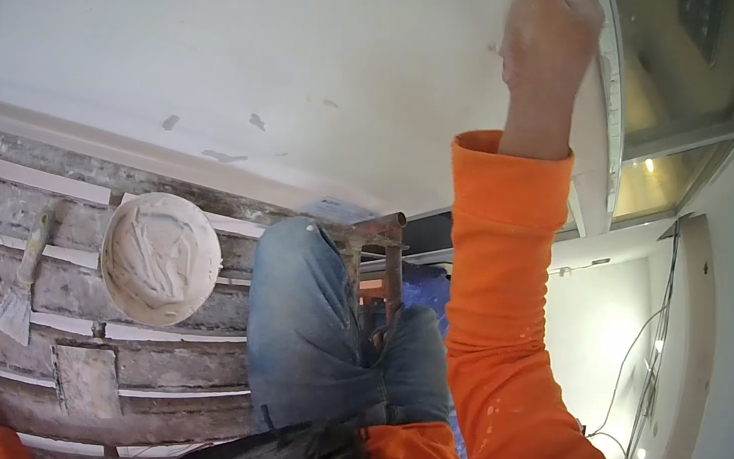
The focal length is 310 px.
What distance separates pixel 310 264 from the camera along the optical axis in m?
0.418

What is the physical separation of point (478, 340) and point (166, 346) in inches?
17.09

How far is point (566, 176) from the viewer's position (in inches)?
6.90

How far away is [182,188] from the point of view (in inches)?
16.57

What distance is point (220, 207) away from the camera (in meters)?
0.472

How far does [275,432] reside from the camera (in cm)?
33.9

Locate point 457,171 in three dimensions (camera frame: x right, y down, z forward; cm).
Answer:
(6.8, -4.3, 22.2)

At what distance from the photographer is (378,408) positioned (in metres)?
0.418

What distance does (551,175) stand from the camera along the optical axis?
0.583 feet

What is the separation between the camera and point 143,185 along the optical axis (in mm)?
373

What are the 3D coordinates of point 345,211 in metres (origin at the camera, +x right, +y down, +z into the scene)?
(-0.064, -0.053, 0.917)

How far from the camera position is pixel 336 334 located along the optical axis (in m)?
0.416

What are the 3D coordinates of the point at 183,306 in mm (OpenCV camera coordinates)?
(-263, 111, 379)
